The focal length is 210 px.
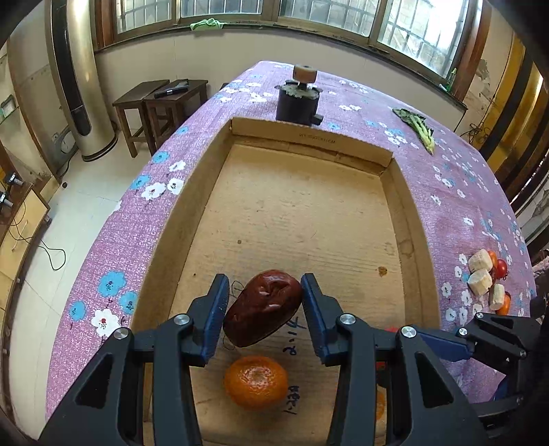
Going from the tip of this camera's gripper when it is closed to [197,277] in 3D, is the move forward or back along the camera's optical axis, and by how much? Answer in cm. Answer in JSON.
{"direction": "forward", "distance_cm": 1.9}

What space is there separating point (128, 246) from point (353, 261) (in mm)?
190

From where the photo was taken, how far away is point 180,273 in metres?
0.147

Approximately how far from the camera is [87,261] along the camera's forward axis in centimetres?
13.6

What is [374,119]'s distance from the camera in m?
0.352

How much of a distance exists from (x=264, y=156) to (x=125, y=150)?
1.649 m

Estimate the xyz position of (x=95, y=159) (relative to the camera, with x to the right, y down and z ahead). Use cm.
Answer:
(-139.7, -54.8, 127.7)

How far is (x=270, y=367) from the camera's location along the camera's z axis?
0.098m

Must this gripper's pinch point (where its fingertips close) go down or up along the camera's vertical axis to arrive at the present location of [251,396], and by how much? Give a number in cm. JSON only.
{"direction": "down", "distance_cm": 5.4}

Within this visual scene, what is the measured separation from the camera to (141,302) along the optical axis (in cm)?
10.3

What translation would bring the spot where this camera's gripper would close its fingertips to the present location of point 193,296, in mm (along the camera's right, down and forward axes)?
(-51, 16, 10)

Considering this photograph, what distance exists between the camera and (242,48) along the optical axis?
2.975 feet

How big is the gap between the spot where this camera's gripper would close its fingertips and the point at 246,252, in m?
0.039

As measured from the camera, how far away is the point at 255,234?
0.174m

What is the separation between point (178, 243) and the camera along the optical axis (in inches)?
5.74

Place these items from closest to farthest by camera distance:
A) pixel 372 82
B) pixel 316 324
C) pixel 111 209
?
pixel 316 324
pixel 372 82
pixel 111 209

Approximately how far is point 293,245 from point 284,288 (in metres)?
0.074

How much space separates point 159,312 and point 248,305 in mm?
68

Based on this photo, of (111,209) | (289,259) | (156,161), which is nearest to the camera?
(289,259)

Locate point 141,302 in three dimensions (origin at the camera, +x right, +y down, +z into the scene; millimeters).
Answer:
(-71, 45, 103)

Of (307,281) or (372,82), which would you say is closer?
(307,281)

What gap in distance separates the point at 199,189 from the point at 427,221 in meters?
0.266

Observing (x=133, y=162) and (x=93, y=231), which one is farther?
(x=133, y=162)

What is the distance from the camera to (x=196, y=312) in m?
0.082

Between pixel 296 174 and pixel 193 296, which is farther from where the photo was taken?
pixel 296 174

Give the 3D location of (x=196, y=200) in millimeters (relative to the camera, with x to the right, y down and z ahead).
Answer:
(-56, -21, 170)

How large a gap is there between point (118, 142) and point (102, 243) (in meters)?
1.820
